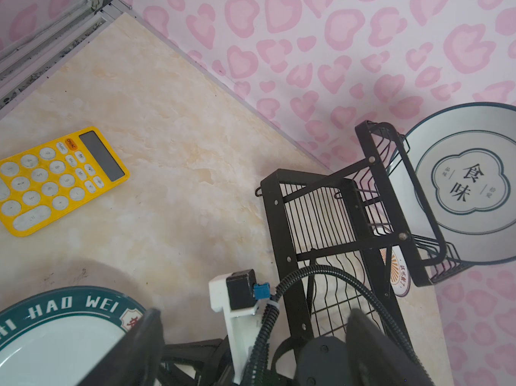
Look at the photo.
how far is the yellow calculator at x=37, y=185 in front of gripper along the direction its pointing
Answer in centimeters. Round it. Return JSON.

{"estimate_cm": 21}

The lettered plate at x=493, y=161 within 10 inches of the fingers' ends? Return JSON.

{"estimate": false}

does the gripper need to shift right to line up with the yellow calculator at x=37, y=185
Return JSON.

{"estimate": false}

